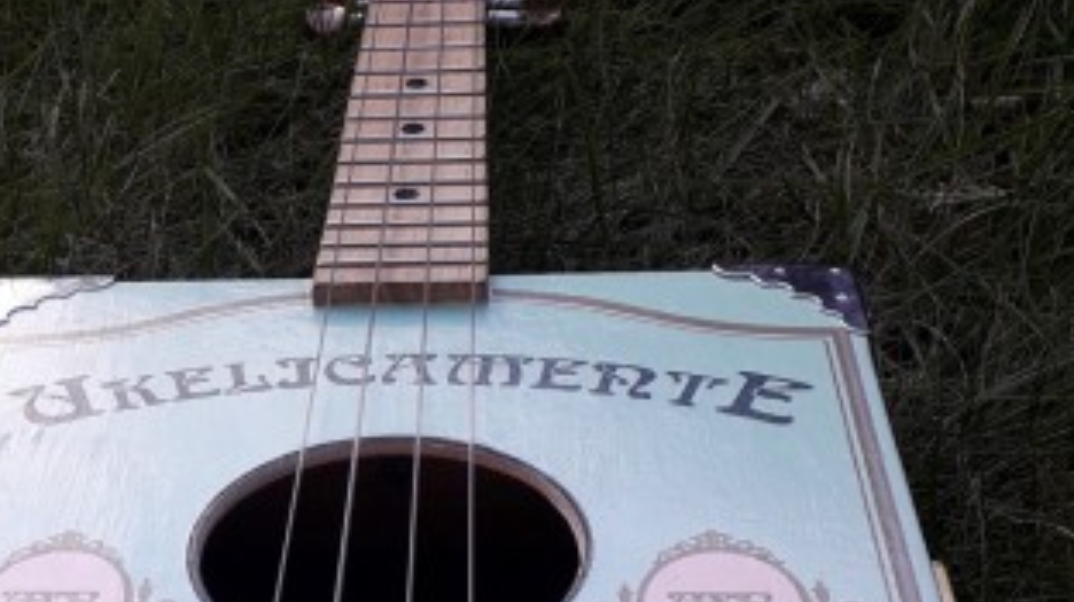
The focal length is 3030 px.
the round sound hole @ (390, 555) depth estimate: 64.5 centimetres
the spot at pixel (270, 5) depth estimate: 93.3 centimetres
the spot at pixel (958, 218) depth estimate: 81.8 centimetres
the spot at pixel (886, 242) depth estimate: 82.1 centimetres
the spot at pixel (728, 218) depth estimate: 84.8 centimetres
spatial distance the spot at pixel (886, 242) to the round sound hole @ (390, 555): 24.0 centimetres
